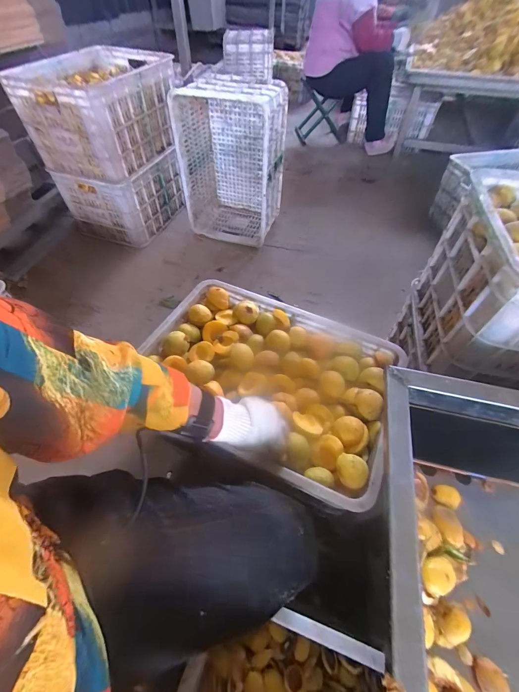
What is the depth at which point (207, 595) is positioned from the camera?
28.6 centimetres

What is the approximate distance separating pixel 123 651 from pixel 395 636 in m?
0.26

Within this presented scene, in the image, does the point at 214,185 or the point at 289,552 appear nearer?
the point at 289,552

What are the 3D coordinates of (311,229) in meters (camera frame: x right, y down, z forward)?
(0.255, -0.569, 1.388)

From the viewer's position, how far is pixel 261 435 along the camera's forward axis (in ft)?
1.35

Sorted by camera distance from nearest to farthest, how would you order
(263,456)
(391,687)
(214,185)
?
(391,687) → (263,456) → (214,185)

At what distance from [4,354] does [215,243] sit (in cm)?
124.6

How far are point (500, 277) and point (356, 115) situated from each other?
220.5cm

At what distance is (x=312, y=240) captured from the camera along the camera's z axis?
4.316ft

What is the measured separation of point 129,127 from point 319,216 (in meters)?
0.96

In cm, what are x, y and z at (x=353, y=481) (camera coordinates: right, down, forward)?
(14.8, 21.4, 44.9)

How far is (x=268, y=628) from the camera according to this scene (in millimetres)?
445

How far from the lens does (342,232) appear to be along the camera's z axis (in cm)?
134.5

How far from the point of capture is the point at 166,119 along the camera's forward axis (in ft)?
3.96

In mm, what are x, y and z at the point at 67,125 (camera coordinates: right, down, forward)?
(-648, -743, 958)

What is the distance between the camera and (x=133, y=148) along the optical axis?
1078 millimetres

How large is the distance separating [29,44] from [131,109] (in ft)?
2.18

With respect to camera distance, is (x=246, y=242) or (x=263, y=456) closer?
(x=263, y=456)

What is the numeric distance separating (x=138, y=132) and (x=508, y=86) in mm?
1848

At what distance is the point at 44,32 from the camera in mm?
1145

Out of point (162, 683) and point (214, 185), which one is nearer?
point (162, 683)

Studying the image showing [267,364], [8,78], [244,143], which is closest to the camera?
[267,364]

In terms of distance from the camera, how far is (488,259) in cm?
45.2
